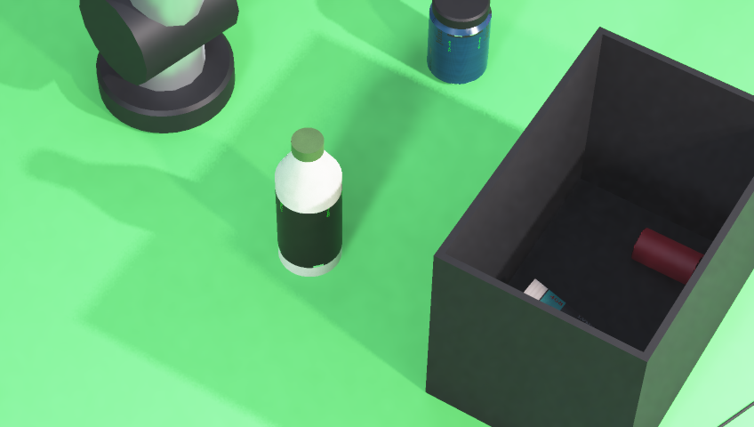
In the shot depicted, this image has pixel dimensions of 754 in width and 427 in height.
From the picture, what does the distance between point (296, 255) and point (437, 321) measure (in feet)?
0.681

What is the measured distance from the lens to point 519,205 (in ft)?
6.112

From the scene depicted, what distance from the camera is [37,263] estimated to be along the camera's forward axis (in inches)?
77.39

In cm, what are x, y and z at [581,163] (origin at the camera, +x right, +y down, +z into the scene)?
(20.2, -4.9, 200.7)

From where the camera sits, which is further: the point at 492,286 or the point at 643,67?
the point at 643,67

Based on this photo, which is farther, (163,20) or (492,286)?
(163,20)

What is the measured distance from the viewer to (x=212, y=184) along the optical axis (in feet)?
6.642

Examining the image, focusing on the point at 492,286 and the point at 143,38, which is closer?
the point at 492,286

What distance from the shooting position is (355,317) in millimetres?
1934

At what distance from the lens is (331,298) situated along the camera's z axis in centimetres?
194.6

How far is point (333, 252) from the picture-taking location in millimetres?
1945

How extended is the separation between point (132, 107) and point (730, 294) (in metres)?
0.616

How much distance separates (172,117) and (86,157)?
0.095 metres

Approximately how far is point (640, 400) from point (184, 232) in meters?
0.516

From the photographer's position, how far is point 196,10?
1964mm

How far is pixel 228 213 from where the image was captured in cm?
200.4

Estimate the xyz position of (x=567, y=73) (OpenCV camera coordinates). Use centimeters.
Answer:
(17.1, -12.5, 182.8)
